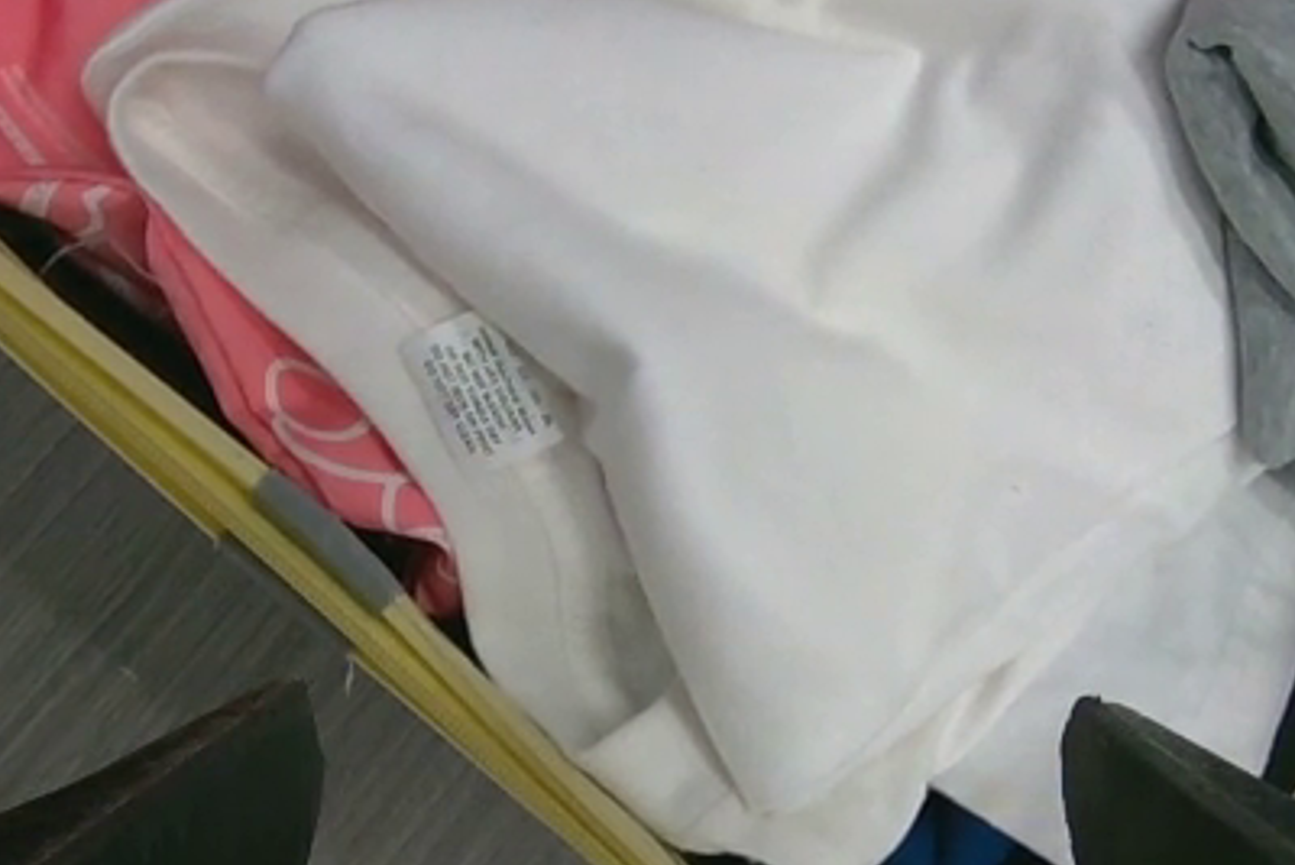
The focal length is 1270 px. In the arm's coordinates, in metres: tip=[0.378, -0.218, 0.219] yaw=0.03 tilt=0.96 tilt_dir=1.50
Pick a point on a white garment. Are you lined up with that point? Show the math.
White garment: pixel (823, 196)
Where the gripper would land if lowered straight down: (620, 697)
Gap right in the image ≈ 0.039 m
Gap up in the image ≈ 0.099 m
Image right, in the arm's axes = (cos(yaw), sin(yaw)) = (cos(0.03), sin(0.03)) = (1.000, 0.030)
Image up, in the arm's axes = (-sin(yaw), cos(yaw)) = (-0.030, 1.000)
Move = gap right × image right + gap up × image up = 0.039 × (1.000, 0.030) + 0.099 × (-0.030, 1.000) = (0.036, 0.100) m
New position = tip + move = (0.378, -0.218) + (0.036, 0.100) = (0.414, -0.118) m
Length of the move = √(0.036² + 0.100²) = 0.106 m
Lined up (within 0.02 m)? 0.106 ≥ 0.02, so no
